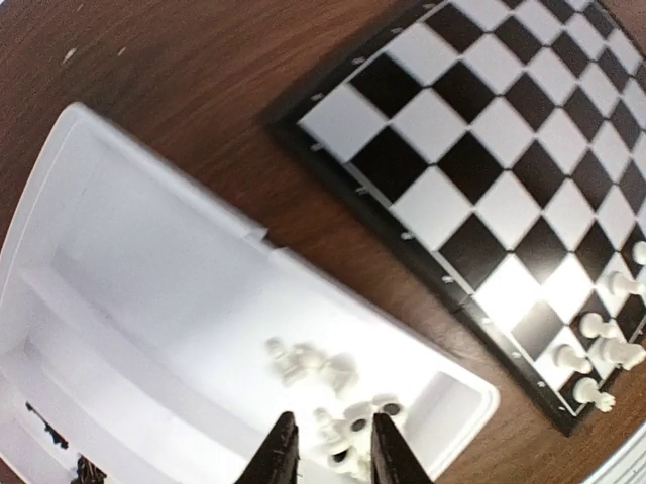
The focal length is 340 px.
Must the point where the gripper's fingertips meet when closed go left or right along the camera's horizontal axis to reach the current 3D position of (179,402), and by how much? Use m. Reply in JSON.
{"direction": "left", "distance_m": 0.085}

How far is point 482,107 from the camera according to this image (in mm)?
166

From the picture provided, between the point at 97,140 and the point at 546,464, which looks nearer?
the point at 97,140

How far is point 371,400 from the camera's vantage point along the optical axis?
7.20 inches

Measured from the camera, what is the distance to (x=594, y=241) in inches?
6.66

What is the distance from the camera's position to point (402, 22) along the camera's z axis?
16.4cm

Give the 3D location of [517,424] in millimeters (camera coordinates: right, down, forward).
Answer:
(127, 118, 189)

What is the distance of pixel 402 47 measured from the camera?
0.539 feet

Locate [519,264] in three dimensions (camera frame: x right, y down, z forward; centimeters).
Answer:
(10.4, 0.7, 16.9)

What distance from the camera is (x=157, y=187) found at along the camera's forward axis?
0.582 ft

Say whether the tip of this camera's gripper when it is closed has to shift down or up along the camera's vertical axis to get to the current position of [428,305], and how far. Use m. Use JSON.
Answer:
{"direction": "up", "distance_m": 0.023}

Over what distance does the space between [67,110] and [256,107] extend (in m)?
0.11

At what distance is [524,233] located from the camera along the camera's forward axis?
0.553ft

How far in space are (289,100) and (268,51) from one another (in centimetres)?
4.7

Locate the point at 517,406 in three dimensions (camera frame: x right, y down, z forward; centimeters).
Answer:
(12.4, 10.4, 18.9)

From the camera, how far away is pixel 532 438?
7.48 inches

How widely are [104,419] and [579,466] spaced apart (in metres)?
0.37

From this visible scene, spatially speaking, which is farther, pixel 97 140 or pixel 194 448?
pixel 194 448

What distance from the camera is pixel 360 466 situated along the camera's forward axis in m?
0.18

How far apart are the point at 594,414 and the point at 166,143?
0.36 meters

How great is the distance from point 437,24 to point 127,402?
0.31 meters

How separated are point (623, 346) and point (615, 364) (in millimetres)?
24

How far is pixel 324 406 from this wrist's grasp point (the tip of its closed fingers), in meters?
0.10

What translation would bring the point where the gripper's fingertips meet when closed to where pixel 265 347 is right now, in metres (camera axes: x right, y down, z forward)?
(-0.038, 0.000, 0.088)
